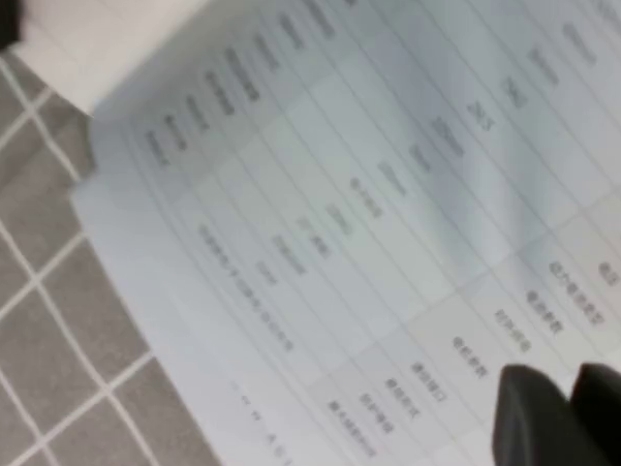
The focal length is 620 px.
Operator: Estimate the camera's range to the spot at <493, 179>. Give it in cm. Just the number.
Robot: 15.5
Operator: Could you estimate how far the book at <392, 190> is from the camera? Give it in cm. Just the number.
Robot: 16.3
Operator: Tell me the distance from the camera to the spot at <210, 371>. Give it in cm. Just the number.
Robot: 19.4
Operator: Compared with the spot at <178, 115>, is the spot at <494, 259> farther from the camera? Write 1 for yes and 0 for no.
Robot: 0
